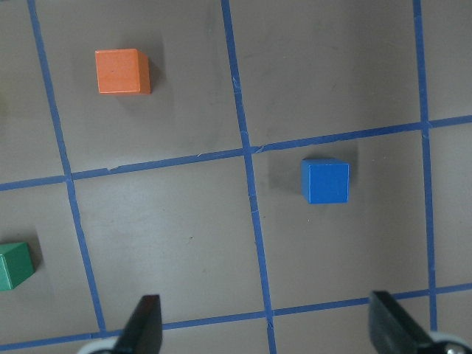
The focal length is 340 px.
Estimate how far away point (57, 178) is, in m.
0.468
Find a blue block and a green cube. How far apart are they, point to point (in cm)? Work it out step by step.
Blue block: pixel (325, 177), depth ~ 41.4 cm
Green cube: pixel (17, 269), depth ~ 45.7 cm
Offset in the image plane ~ 42.0 cm
Depth offset = 45.7 - 41.4 = 4.3 cm
Distance = sqrt(offset in the image plane**2 + depth offset**2) = sqrt(42.0**2 + 4.3**2) = 42.2 cm
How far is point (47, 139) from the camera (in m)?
0.459
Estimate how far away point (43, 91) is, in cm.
44.9
